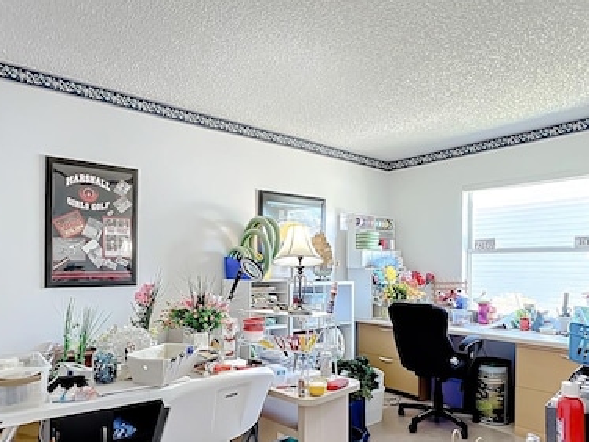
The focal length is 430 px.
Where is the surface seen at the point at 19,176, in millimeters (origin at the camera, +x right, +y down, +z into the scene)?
(-1676, -257, 2683)

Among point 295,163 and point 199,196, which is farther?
point 295,163

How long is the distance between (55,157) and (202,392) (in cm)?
205

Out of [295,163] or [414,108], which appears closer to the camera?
[414,108]

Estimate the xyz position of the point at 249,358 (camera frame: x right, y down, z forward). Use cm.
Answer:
(-27, 85, 255)

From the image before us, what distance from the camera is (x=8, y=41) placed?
2416mm

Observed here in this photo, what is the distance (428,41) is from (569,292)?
8.18 feet

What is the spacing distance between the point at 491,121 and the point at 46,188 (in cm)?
330

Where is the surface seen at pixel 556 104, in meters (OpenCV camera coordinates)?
(1.89, -0.82, 3.15)

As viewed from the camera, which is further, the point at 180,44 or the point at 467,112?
the point at 467,112

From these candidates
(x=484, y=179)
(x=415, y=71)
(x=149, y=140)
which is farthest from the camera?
(x=484, y=179)

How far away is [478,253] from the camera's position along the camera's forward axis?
4.11 meters

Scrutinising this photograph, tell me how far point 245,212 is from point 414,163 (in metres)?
2.05

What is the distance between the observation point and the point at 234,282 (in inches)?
133

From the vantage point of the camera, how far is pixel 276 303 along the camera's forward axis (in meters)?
3.45

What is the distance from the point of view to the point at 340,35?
2.26 metres

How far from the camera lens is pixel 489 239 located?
404cm

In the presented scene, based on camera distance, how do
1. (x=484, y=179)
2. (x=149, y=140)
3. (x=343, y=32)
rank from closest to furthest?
(x=343, y=32) → (x=149, y=140) → (x=484, y=179)

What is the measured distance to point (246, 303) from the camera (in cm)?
327

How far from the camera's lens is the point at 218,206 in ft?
11.5

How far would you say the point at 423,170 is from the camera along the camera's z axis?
457cm

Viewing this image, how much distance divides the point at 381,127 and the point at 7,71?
2.67 metres

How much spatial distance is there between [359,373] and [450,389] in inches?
51.4
